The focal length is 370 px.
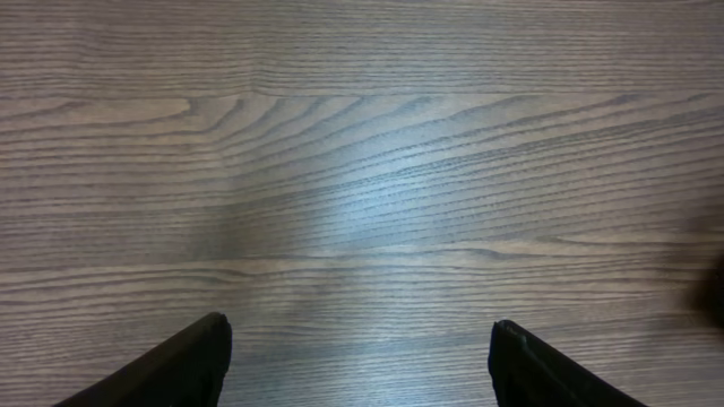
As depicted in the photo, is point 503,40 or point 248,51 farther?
point 503,40

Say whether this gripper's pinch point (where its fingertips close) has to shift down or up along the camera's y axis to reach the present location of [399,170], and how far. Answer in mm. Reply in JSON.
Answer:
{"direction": "up", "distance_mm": 61}

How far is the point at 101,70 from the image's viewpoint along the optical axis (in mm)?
269

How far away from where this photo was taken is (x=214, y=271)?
0.273 m

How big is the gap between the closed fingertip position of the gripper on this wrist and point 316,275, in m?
0.190

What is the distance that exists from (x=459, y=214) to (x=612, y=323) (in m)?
0.163

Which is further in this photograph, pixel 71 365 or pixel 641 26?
pixel 641 26

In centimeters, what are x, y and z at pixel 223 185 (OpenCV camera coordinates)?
(-10.5, -1.4, 27.6)

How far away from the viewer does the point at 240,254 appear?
10.85 inches

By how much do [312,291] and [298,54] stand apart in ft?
0.601

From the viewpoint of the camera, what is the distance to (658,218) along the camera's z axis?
315 mm

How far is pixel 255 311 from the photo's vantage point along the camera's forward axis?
275mm

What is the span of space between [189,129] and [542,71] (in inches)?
11.36

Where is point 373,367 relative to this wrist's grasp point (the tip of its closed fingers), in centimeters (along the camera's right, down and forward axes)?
(0.9, 9.3, 18.9)

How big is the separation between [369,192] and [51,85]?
24.5 cm

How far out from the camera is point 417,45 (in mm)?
296

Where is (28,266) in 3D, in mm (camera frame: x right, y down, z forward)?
(-238, 44, 259)

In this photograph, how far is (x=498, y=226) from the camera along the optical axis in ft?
0.980

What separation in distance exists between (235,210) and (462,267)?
182mm

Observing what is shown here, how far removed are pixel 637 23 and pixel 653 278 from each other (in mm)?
223

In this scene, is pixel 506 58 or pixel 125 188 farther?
pixel 506 58

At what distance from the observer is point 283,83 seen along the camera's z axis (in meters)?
0.283

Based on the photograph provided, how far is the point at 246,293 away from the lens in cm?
27.5

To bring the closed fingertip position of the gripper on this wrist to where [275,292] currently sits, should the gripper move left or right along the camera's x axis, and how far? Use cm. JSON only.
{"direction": "left", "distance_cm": 6.5}

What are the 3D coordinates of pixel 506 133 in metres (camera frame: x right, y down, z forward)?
(0.118, -0.058, 0.302)
